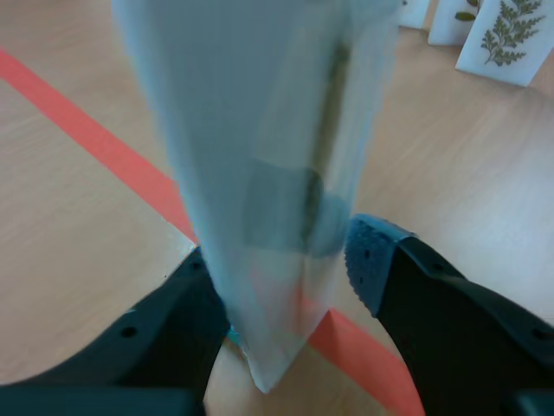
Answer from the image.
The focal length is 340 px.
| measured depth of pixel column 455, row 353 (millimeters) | 85 |
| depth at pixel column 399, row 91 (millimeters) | 248 |
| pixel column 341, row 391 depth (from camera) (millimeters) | 132 |
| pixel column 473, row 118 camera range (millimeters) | 231 |
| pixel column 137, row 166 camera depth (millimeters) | 203 |
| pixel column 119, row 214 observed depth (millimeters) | 183 |
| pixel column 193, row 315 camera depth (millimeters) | 97 |
